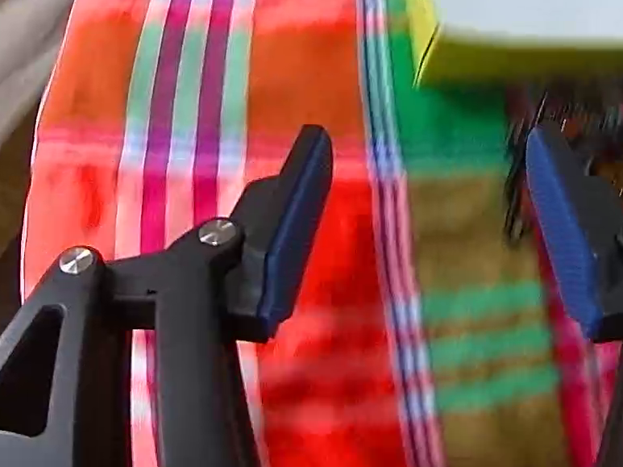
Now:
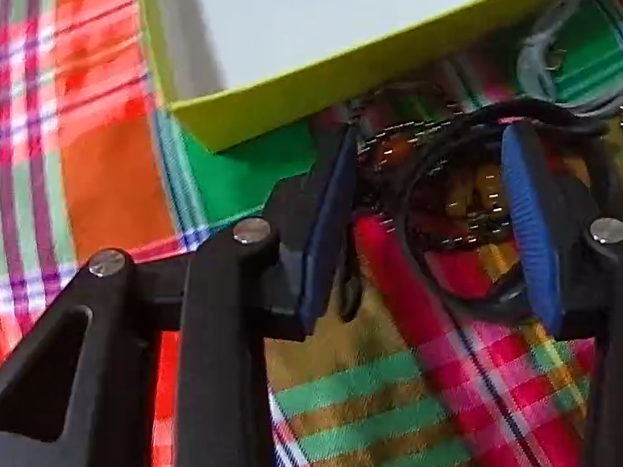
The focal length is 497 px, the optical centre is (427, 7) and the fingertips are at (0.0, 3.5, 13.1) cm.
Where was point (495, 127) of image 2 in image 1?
out of view
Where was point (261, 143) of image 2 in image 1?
[466, 91]
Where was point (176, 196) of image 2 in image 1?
[374, 114]
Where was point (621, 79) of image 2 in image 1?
out of view
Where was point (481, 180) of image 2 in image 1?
[622, 169]
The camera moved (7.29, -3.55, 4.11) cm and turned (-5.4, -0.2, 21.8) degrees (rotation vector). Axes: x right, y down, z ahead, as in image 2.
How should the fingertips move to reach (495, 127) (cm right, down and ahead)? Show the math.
Same point in image 1: out of view, so can't triangulate
Estimated depth ≈ 13.1 cm
Right of the camera = (x - centre x) × depth / focal length = (495 - 427) × 13.1 / 497 = 1.8 cm
Down from the camera = (y - centre y) × depth / focal length = (127 - 7) × 13.1 / 497 = 3.2 cm
Offset = (right, down, depth) - fingertips = (1.8, 3.2, 13.1) - (0.0, 3.5, 13.1) = (1.8, -0.3, 0.0) cm
Would closing now pinch that exact spot? yes
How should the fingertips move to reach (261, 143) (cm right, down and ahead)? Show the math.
Same point in image 1: (466, 91)
Lens distortion: large, but it has little effect on this depth
Corrected for the turn = (466, 91) rotated by (5.4, 0.2, -21.8) degrees = (487, 24)
Parallax in x = 487 - 261 = 226 px
Pixels from centre = 487 - 427 = 60 px
Depth = (focal length × move right - pixels from centre × move ahead) / parallax = (497 × 7.29 - 60 × 4.11) / 226 = (3623.13 - 246.6) / 226 = 3376.53 / 226 = 14.9 cm
Right of the camera ≈ -5.3 cm
Down from the camera ≈ 4.3 cm
Offset = (right, down, depth) - fingertips = (-5.3, 4.3, 14.9) - (0.0, 3.5, 13.1) = (-5.3, 0.8, 1.8) cm
Would closing now pinch that exact spot? no
